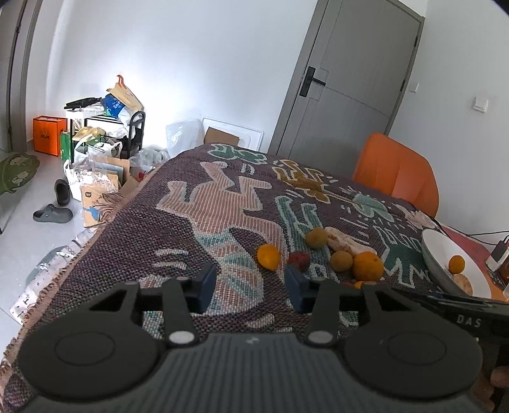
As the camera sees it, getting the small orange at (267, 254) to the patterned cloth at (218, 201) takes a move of 6.1 centimeters left, 5.7 centimeters up and 8.1 centimeters forward.
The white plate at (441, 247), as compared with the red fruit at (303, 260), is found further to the right in the image.
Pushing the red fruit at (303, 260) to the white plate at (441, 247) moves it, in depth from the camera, farther
